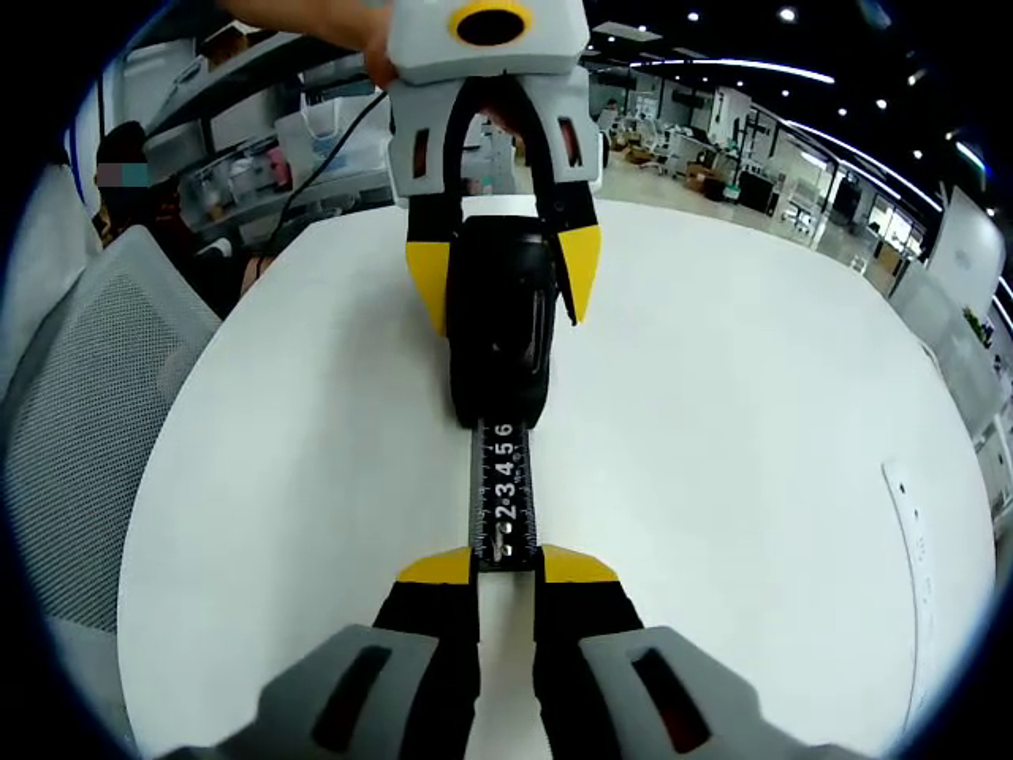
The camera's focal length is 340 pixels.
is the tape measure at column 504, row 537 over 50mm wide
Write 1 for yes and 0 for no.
0
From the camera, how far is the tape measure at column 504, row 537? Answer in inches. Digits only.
4.7
